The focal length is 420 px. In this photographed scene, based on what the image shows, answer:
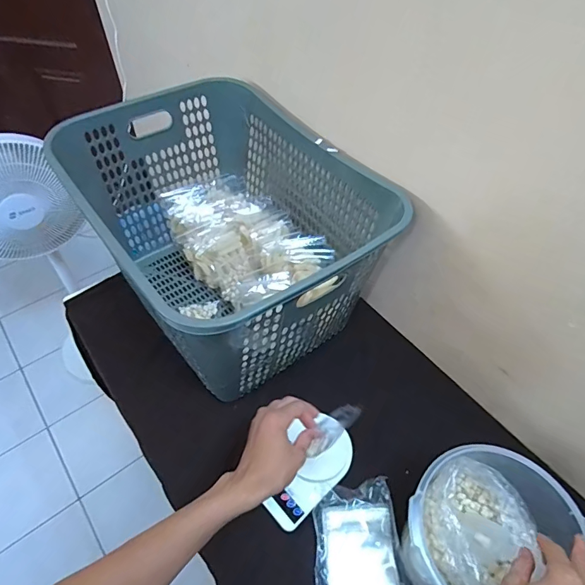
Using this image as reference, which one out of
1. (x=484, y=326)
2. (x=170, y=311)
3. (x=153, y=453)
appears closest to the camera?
(x=170, y=311)

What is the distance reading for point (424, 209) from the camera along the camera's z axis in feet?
2.317

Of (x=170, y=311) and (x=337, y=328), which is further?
(x=337, y=328)

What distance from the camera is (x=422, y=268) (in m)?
0.772

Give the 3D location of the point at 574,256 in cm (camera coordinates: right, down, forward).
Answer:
(35.6, -4.5, 53.3)

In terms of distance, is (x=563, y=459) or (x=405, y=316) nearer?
(x=563, y=459)

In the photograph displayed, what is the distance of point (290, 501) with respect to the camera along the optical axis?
2.236 feet

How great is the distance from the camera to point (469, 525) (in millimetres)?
576

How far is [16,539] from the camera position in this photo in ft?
4.473

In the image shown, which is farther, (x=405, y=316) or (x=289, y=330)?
(x=405, y=316)

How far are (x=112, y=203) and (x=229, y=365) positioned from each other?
0.500 metres

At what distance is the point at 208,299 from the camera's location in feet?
3.151

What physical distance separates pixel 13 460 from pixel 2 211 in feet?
3.102

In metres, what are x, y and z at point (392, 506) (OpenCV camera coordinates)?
(0.160, 0.343, 0.677)

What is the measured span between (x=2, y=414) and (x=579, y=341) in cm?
196.7

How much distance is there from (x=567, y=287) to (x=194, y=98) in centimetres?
77.7

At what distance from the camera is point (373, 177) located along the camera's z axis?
72.2cm

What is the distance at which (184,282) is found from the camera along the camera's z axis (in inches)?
39.08

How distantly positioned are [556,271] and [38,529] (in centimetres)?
164.4

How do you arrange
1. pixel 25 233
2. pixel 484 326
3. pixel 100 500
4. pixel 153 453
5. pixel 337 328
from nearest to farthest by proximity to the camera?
pixel 484 326 → pixel 153 453 → pixel 337 328 → pixel 25 233 → pixel 100 500

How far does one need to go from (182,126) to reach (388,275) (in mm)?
547

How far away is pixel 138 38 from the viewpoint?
1.377 meters

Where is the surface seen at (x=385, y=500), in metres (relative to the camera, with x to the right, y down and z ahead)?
(0.150, 0.335, 0.680)
